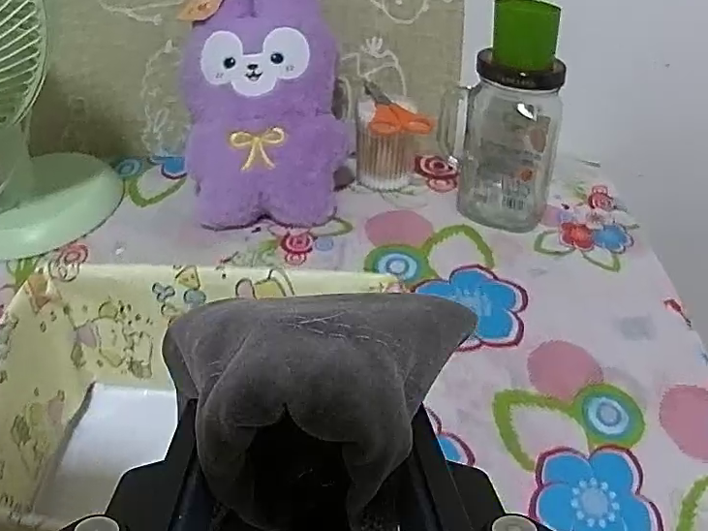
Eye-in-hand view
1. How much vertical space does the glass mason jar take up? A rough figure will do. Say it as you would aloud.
One hundred thirty-one millimetres.
